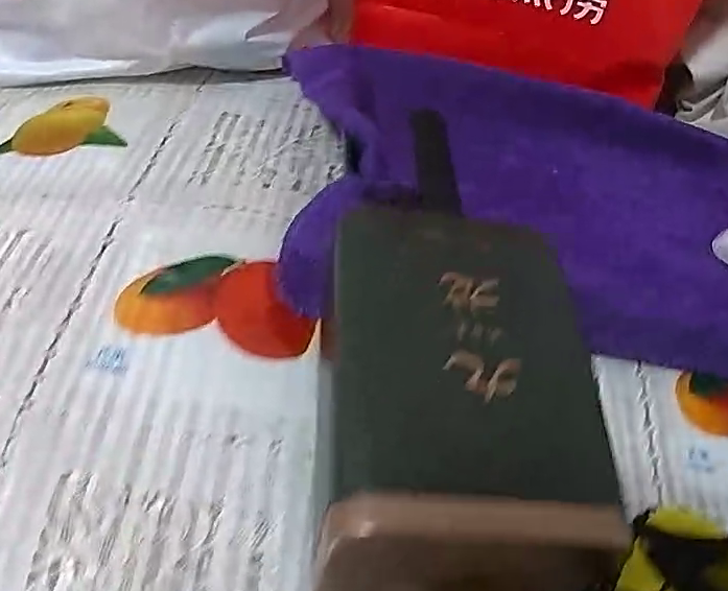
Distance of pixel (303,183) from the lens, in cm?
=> About 32.7 centimeters
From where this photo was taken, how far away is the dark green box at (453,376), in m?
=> About 0.169 meters
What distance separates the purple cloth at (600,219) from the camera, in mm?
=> About 350 millimeters
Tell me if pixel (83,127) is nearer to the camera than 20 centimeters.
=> No
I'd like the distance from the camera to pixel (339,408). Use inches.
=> About 6.3 inches
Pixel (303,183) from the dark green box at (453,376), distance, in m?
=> About 0.186 meters
